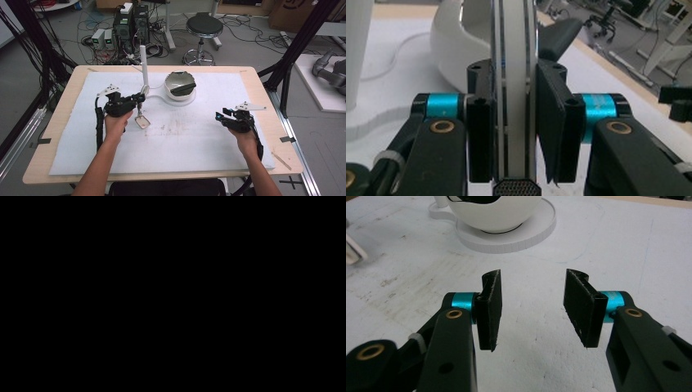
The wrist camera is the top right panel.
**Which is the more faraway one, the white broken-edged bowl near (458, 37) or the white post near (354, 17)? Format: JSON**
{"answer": "white broken-edged bowl"}

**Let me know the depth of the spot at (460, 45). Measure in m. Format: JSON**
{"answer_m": 0.235}

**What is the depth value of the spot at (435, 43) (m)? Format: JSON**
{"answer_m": 0.255}

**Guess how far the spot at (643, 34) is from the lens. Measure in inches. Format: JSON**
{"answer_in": 169.7}

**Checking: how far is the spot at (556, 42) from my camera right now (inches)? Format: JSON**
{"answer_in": 9.2}

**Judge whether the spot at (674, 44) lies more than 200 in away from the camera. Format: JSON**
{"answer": false}

